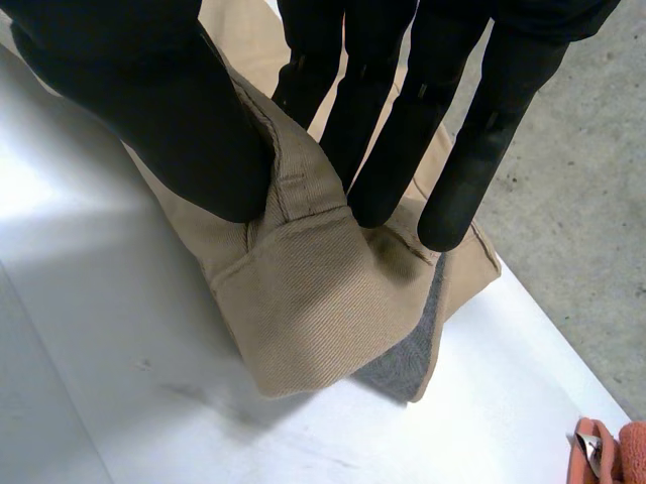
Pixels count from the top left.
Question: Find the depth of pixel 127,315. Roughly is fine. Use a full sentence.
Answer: The range from the camera to pixel 127,315 is 5 inches.

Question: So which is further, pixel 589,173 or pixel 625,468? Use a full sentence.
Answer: In this photo, of pixel 589,173 and pixel 625,468, the more distant one is pixel 589,173.

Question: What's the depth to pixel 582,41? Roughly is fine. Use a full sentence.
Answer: From the lens, pixel 582,41 is about 18 inches away.

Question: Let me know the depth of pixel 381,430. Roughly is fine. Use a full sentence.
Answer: Pixel 381,430 lies at roughly 7 inches from the camera.

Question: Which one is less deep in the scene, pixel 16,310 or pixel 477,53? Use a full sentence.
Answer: Of pixel 16,310 and pixel 477,53, the shallower in depth is pixel 16,310.

